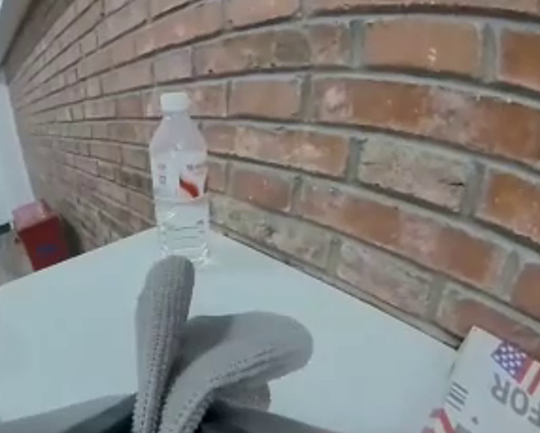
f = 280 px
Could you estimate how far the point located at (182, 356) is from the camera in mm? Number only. 89
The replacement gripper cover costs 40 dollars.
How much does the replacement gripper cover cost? 40 dollars
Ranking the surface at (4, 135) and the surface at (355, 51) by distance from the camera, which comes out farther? surface at (4, 135)
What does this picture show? A grey, fabric-covered gripper reaches over a white table towards a clear plastic bottle beside a brick wall.
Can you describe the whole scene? A clear plastic bottle with a white cap stands on a white tabletop against a red brick wall, with grey, textured gripper fingers in front of it. Part of a white box with printed letters and a flag design is at the lower right. A red object is in the background on the left.
